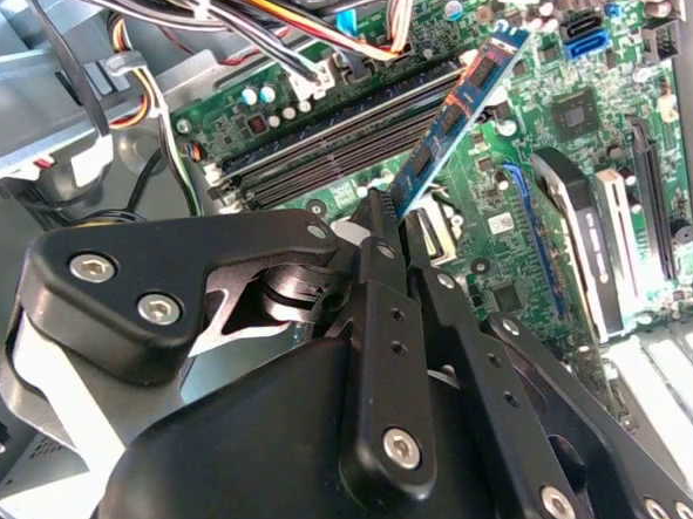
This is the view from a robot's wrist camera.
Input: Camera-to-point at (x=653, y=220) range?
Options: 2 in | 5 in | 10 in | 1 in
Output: 10 in
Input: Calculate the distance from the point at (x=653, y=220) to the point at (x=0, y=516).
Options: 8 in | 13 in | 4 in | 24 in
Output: 13 in
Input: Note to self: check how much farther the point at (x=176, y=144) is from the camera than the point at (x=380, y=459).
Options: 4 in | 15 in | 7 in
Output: 7 in
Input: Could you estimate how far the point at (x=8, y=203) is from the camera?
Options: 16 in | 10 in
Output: 10 in
